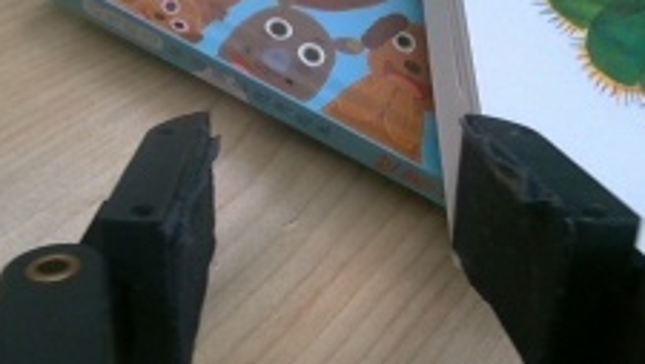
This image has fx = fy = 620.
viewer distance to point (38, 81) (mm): 139
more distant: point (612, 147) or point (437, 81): point (437, 81)
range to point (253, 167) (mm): 149
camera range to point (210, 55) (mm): 132
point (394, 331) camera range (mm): 144
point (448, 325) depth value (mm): 149
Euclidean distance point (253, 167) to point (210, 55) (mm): 30
